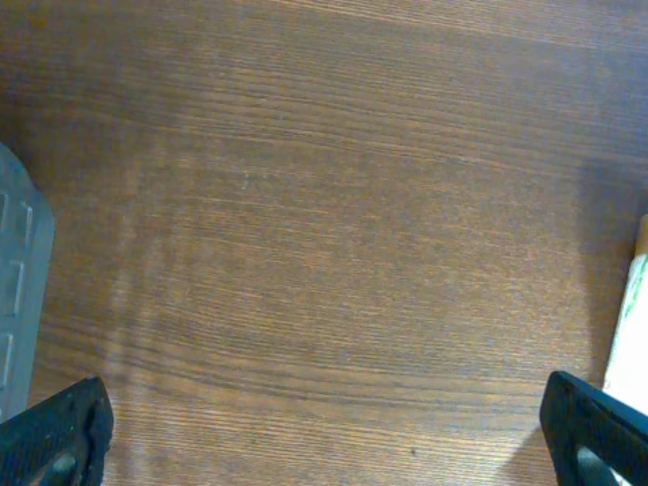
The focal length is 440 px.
**Need depth of the spot at (623, 146) from the camera. Measure in cm.**
31.2 centimeters

**From the camera, how far is the spot at (197, 247) (cm)?**
28.7 centimeters

**Along the viewing direction, how far away is the spot at (87, 354) (cm)?**
27.2 centimeters

**Estimate the distance from the camera to the spot at (296, 304). Measure in cm.**
28.2 centimeters

**How far does the camera sit from the spot at (83, 105) (cm)?**
30.4 centimeters

